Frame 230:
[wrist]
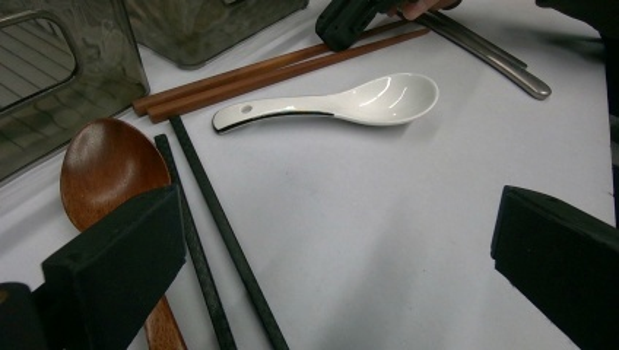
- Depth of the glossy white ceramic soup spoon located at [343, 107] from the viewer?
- I'd estimate 0.191 m.
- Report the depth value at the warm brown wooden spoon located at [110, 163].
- 0.141 m.
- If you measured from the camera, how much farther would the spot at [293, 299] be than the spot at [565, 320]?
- It's 0.063 m deeper.
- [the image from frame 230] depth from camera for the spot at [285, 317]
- About 0.124 m from the camera.
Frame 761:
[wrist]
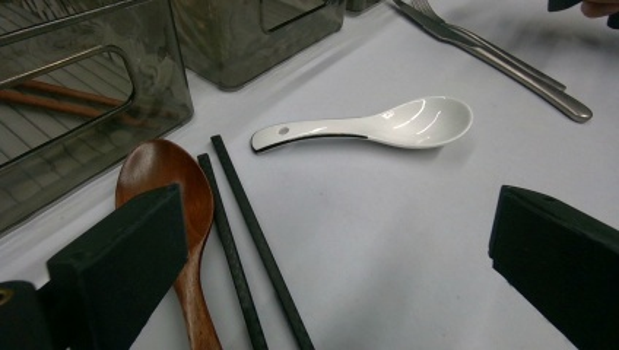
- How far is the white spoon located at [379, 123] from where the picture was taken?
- Roughly 0.199 m.
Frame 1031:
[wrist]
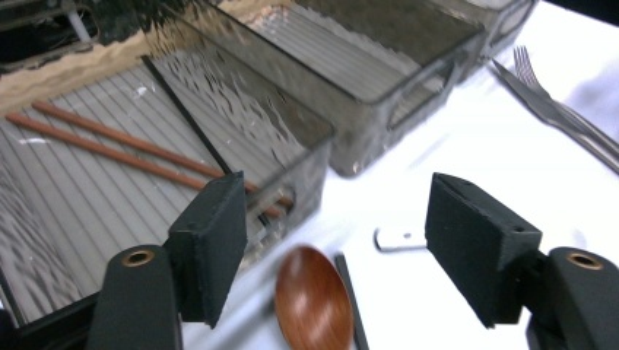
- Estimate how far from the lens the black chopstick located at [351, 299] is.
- Estimated at 0.194 m.
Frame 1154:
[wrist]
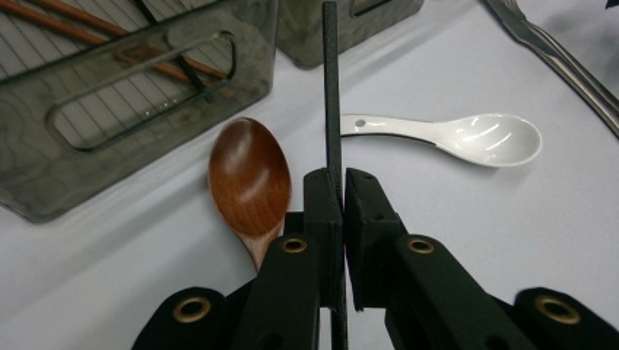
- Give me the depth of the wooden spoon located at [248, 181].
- 0.166 m.
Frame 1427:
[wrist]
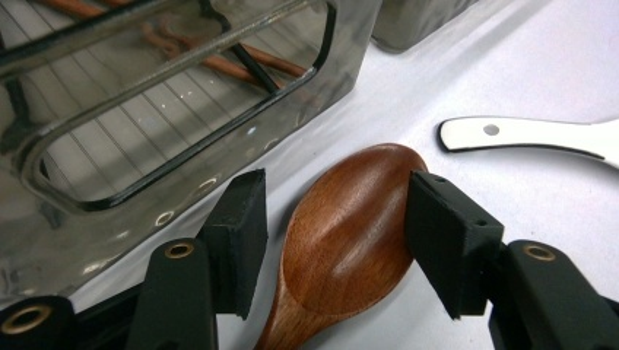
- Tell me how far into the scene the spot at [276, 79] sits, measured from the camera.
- I'd say 0.142 m.
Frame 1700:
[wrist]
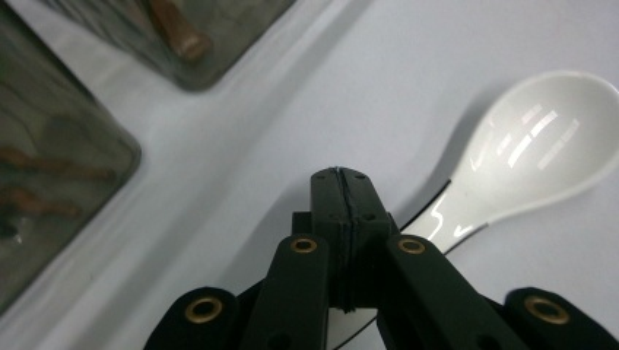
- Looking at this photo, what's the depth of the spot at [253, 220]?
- About 0.111 m from the camera.
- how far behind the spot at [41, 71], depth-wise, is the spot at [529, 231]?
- That's about 0.047 m.
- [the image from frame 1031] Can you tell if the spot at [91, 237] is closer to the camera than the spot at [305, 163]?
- no
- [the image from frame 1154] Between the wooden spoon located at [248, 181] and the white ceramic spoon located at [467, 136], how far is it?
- Around 0.147 m, point to point.
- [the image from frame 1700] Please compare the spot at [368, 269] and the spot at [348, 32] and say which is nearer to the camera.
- The closer one is the spot at [368, 269].
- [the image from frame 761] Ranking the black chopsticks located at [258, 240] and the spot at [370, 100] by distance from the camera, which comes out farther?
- Probably the spot at [370, 100].
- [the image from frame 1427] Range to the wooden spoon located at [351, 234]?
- Around 0.093 m.
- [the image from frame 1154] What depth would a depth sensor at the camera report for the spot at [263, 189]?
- I'd estimate 0.165 m.
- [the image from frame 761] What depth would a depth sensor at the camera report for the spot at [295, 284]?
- I'd estimate 0.140 m.
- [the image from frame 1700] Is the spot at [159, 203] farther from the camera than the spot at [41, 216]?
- yes
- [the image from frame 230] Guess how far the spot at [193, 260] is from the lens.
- Looks like 0.131 m.
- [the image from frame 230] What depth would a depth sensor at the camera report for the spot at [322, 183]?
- It's about 0.167 m away.
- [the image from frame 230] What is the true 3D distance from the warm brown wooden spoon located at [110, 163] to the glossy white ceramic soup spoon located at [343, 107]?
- Around 0.126 m, point to point.
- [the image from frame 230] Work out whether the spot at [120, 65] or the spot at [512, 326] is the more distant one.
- I think the spot at [120, 65].
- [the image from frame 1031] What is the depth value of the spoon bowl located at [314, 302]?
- 0.180 m or so.
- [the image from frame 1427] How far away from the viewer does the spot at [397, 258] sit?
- Estimated at 0.094 m.
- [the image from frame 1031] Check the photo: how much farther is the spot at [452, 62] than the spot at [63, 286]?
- Around 0.075 m, I think.
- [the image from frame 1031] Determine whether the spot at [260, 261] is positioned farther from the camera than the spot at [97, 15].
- no
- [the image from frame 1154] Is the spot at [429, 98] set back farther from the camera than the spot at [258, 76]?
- yes
